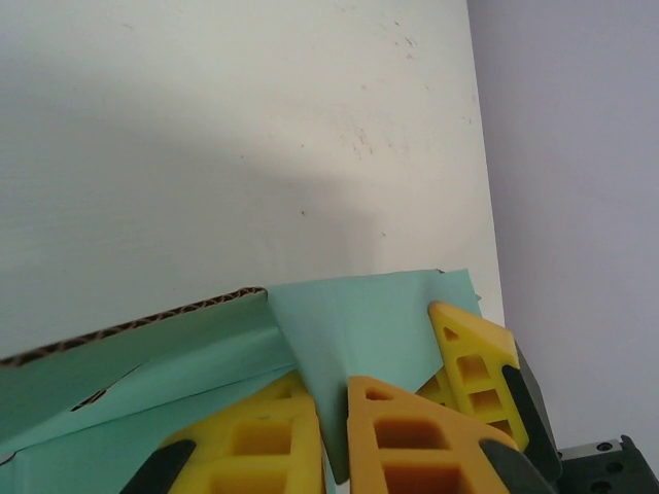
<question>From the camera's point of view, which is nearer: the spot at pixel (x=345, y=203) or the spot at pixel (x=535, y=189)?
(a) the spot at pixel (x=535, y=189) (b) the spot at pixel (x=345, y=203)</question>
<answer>b</answer>
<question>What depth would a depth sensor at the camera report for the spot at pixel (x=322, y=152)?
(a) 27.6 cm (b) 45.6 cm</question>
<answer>a</answer>
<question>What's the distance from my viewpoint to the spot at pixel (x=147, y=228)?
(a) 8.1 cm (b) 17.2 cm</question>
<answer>b</answer>
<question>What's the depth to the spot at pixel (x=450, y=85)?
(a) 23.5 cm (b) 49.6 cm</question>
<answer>b</answer>
